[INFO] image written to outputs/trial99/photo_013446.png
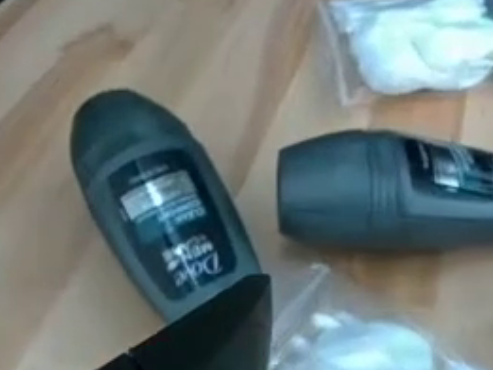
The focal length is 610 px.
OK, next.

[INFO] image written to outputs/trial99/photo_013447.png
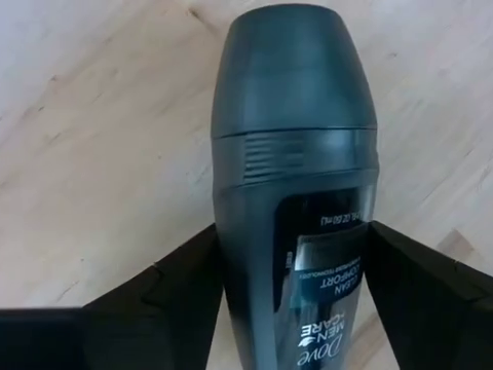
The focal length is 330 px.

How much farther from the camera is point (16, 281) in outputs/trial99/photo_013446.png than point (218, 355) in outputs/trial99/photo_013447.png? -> 0.130 m
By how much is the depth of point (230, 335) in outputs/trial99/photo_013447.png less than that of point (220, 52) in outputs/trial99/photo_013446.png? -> 0.223 m
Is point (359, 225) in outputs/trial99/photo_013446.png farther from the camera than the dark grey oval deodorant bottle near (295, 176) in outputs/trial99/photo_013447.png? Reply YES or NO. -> YES
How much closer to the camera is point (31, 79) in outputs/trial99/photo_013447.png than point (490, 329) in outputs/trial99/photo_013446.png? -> 0.082 m
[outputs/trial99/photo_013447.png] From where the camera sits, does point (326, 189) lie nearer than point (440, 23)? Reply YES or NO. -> YES
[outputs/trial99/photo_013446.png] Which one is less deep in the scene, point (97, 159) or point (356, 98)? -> point (97, 159)
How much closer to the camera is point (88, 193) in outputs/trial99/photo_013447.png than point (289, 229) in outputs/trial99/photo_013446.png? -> 0.094 m
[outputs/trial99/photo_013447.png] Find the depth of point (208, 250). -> 0.085 m
